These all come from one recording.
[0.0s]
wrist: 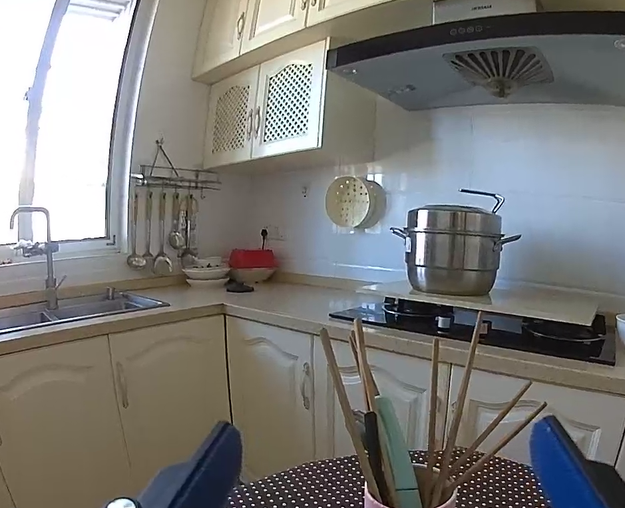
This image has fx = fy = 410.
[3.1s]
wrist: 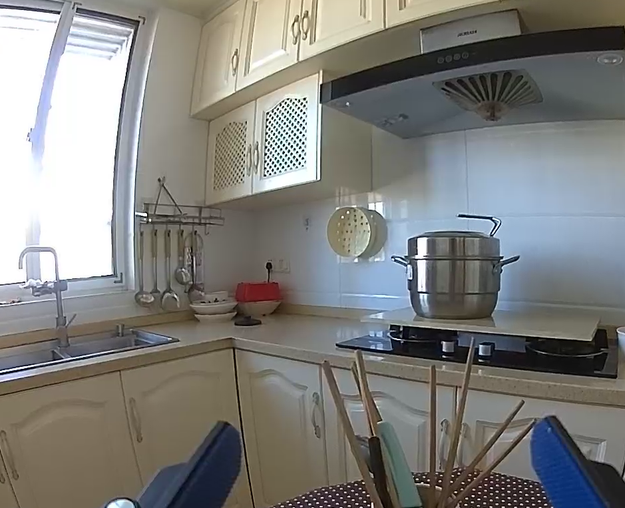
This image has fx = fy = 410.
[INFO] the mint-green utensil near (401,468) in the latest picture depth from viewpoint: 0.35 m.
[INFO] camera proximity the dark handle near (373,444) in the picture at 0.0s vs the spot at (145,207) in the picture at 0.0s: The dark handle near (373,444) in the picture at 0.0s.
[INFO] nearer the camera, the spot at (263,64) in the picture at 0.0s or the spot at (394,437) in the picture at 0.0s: The spot at (394,437) in the picture at 0.0s.
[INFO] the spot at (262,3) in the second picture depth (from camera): 1.62 m.
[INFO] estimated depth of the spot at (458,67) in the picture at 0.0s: 1.11 m.
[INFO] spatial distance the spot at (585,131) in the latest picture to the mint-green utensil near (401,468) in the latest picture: 1.31 m.
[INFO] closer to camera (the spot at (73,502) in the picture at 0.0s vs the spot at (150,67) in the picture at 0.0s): The spot at (73,502) in the picture at 0.0s.
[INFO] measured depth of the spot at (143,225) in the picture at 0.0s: 1.75 m.
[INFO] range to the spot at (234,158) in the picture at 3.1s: 1.87 m.
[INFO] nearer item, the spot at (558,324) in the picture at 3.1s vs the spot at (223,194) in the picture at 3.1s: The spot at (558,324) in the picture at 3.1s.
